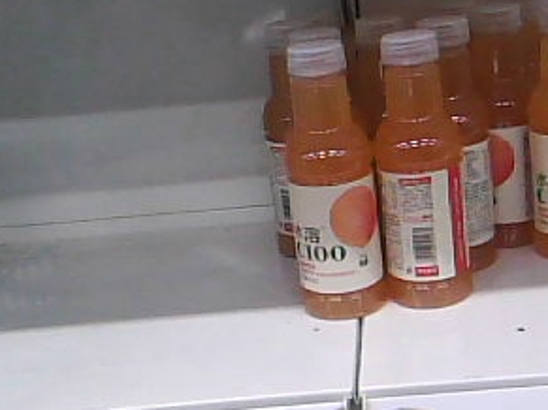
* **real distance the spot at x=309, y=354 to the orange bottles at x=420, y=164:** 15.2 centimeters.
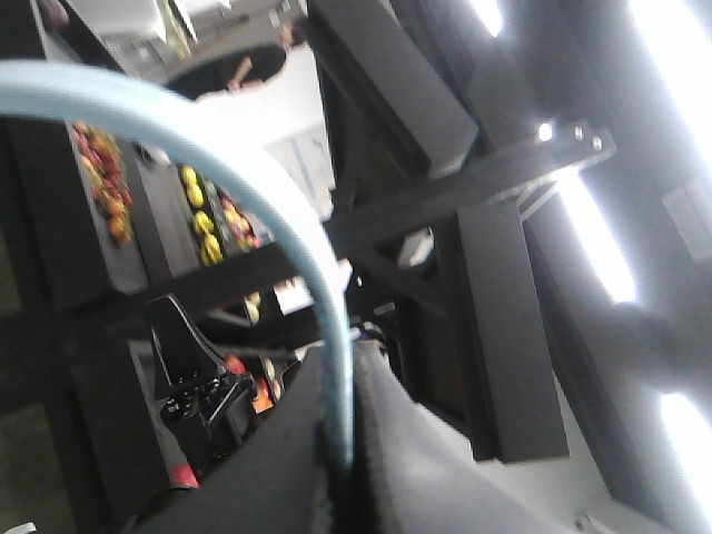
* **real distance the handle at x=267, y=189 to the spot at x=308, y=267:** 1.5 centimeters.
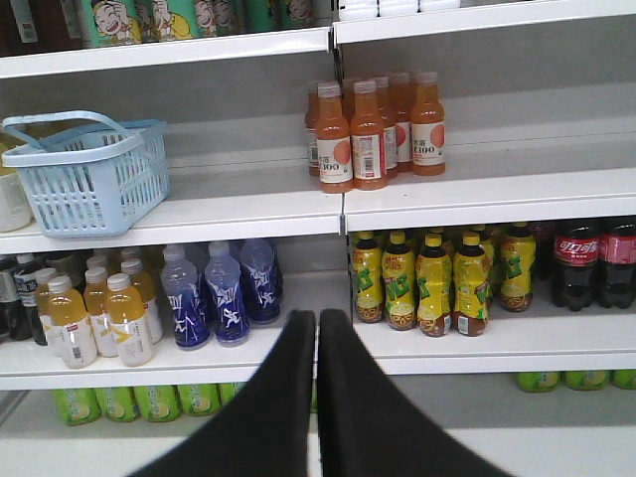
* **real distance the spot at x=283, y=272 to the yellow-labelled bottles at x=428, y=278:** 45.7 centimeters.
